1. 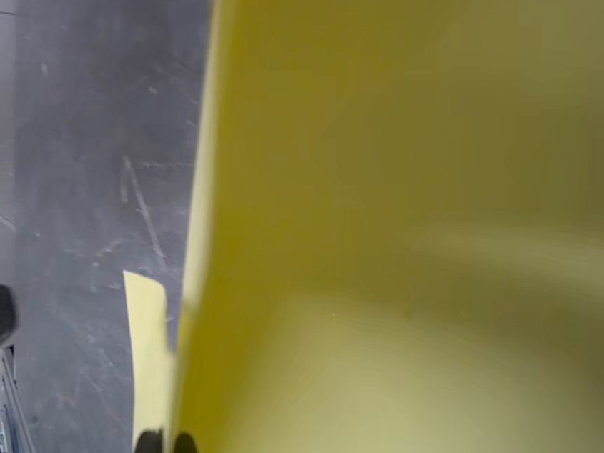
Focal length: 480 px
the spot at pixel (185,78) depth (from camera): 195mm
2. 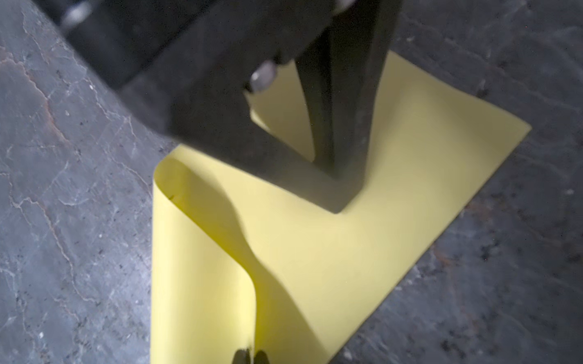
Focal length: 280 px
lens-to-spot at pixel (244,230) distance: 106mm
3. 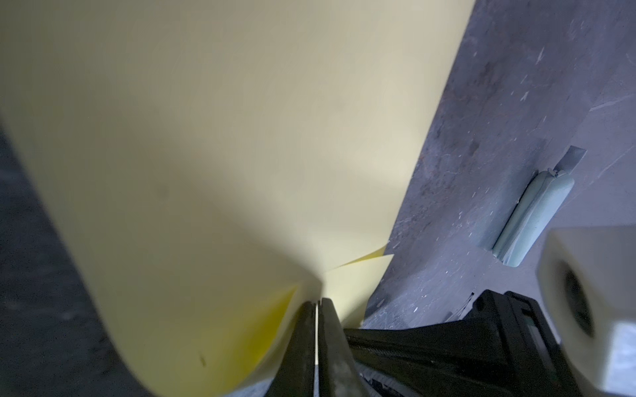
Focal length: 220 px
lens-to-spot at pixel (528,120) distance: 190mm
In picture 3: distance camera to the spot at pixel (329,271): 91mm
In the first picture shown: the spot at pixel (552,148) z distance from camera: 102mm
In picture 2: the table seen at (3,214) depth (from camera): 125mm
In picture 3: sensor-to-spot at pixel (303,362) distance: 63mm
